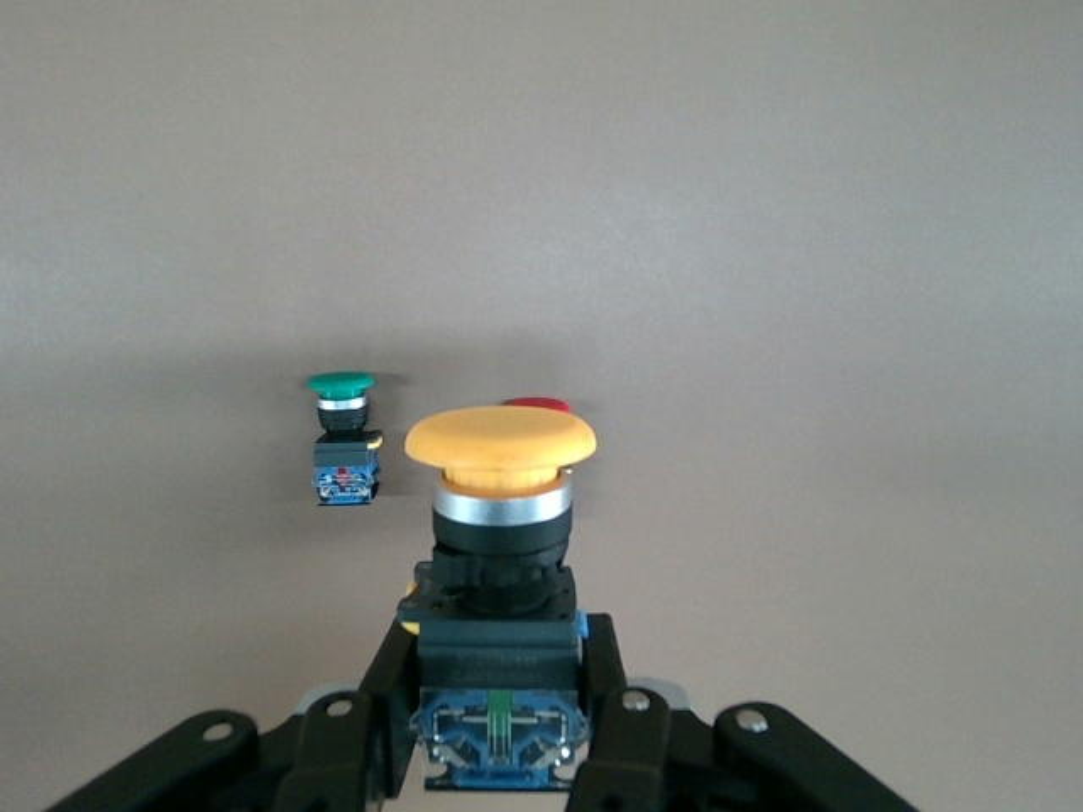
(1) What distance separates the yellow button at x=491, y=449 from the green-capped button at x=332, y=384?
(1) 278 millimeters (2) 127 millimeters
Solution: 1
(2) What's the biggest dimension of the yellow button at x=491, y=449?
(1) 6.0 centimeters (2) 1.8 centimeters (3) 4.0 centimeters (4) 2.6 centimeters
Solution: 3
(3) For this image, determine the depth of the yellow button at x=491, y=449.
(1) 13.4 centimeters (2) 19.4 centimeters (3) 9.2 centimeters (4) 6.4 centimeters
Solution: 1
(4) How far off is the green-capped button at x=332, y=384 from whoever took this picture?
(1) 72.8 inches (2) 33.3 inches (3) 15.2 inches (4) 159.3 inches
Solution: 3
